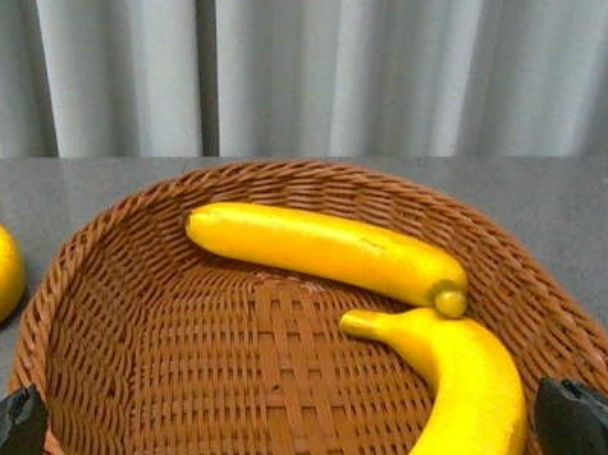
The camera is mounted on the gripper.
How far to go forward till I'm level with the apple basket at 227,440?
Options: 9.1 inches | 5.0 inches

5.0 inches

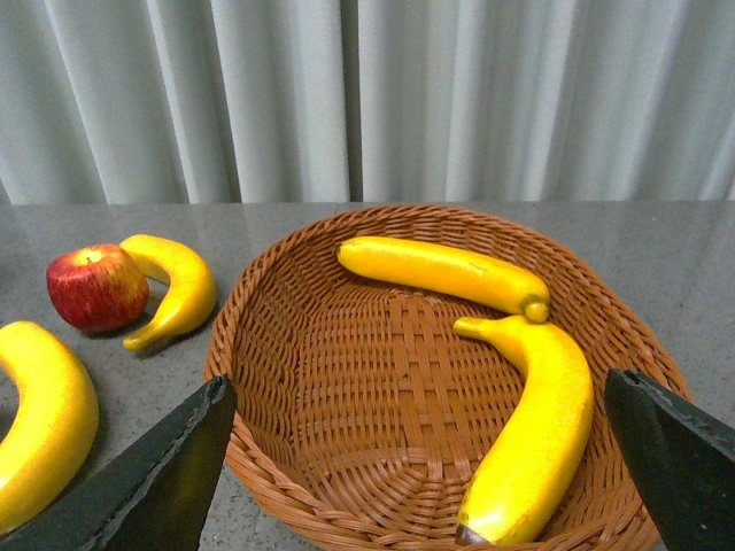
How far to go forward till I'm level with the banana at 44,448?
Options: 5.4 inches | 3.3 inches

3.3 inches

